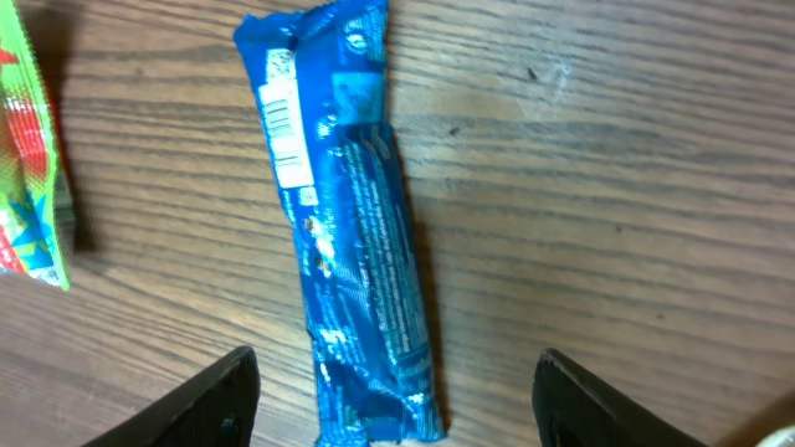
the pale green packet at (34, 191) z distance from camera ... 18.6 centimeters
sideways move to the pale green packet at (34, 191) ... left 16.8 centimeters
